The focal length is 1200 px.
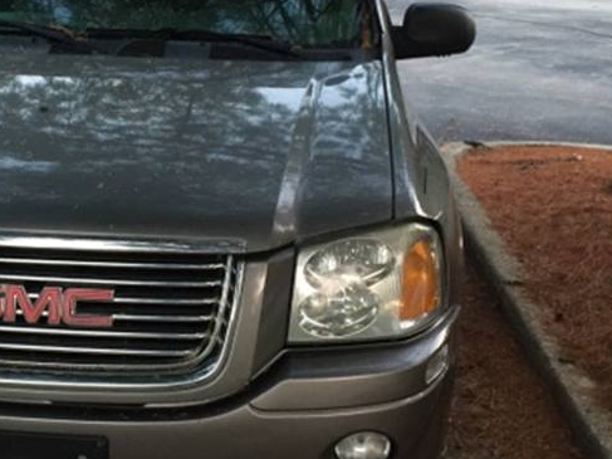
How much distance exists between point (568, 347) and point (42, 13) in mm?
2317

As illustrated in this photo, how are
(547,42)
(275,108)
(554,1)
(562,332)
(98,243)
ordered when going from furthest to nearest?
(554,1) > (547,42) > (562,332) > (275,108) > (98,243)

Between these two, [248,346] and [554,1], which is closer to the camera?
[248,346]

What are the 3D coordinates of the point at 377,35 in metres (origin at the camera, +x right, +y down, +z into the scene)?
(0.23, -0.64, 3.97)

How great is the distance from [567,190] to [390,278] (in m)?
4.19

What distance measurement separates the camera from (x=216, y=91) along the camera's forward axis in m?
3.41

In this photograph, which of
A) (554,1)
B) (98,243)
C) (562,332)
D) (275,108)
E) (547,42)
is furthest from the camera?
(554,1)

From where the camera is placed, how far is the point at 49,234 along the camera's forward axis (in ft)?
8.68

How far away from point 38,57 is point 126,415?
1.43 m

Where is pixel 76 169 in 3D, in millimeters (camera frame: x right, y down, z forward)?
(-556, -146, 2861)

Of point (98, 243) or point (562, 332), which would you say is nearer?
point (98, 243)

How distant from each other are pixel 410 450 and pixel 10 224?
3.52 ft

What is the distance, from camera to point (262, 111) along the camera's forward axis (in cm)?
329

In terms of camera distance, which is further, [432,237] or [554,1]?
[554,1]

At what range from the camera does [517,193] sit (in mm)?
6824

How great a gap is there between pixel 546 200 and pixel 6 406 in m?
4.46

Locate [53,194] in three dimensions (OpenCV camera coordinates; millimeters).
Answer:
(-587, -81, 2746)

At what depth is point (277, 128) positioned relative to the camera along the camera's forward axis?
3.18 metres

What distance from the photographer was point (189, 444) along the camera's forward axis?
105 inches

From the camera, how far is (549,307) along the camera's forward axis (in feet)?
16.6

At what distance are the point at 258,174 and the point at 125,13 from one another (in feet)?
4.16

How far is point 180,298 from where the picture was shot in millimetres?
2698

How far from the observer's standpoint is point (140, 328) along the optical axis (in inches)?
106
